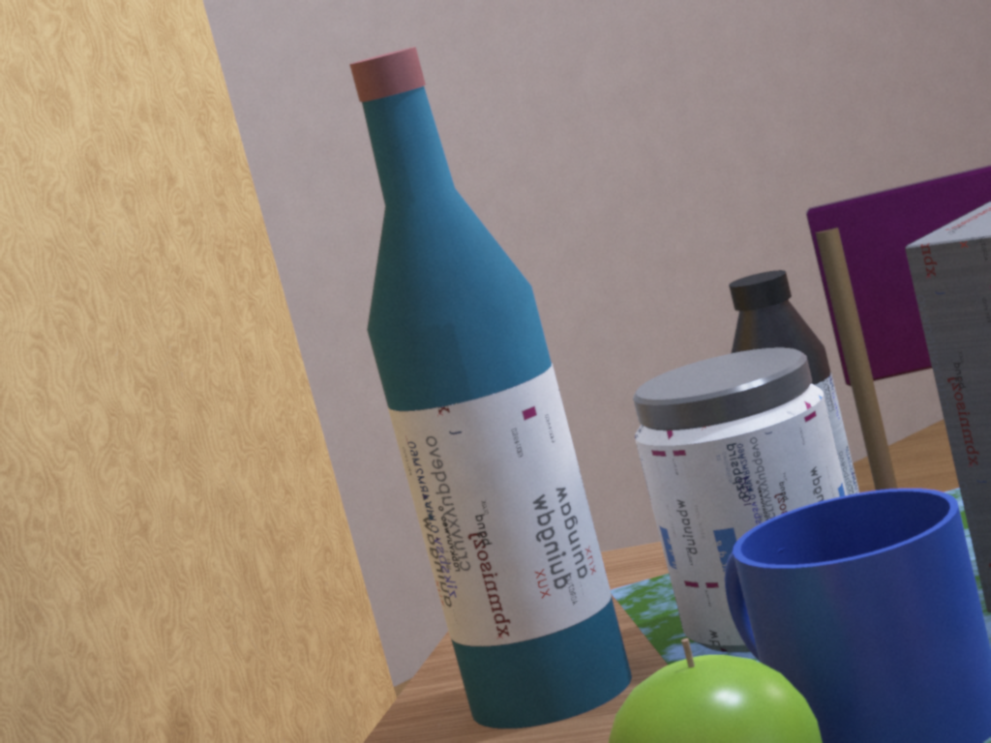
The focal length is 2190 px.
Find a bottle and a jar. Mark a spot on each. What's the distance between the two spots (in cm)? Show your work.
Bottle: pixel (482, 432), depth ≈ 94.5 cm
Jar: pixel (729, 468), depth ≈ 96.8 cm
Difference across the image ≈ 11.0 cm
Depth difference = 96.8 - 94.5 = 2.3 cm
Distance = √(difference across the image² + depth difference²) = √(11.0² + 2.3²) = 11.2 cm
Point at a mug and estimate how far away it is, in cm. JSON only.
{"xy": [869, 615], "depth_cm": 80.6}
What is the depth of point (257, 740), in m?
1.096
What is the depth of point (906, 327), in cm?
269.5
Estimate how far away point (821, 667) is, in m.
0.816
